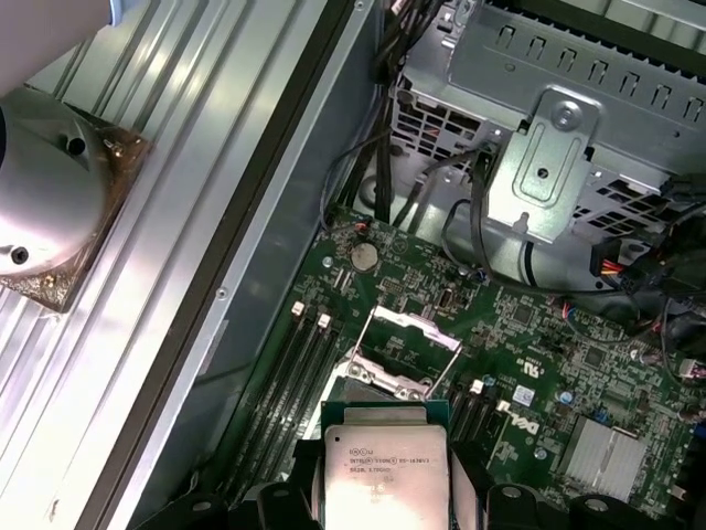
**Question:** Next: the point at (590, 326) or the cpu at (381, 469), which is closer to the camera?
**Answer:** The cpu at (381, 469)

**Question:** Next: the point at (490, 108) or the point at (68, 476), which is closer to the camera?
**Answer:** The point at (490, 108)

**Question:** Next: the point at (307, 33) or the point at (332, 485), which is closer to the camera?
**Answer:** The point at (332, 485)

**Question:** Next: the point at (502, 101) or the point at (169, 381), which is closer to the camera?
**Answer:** The point at (169, 381)

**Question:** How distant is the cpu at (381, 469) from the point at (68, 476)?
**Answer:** About 325 mm

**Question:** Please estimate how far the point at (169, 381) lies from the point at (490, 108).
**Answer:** About 221 mm

